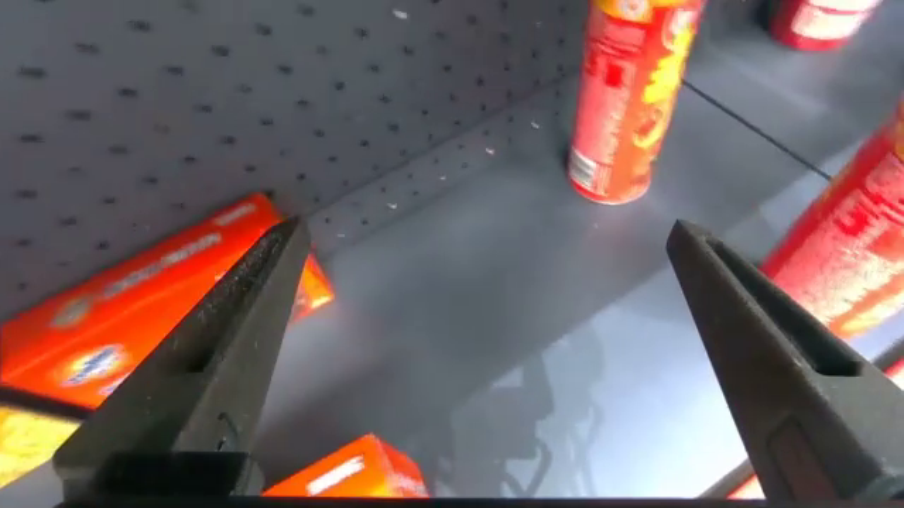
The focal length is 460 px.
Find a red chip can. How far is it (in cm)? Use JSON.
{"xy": [641, 30], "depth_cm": 26.8}
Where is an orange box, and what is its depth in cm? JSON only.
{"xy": [369, 470], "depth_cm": 21.3}
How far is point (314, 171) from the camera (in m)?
0.337
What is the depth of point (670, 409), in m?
0.298
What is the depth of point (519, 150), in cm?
43.1
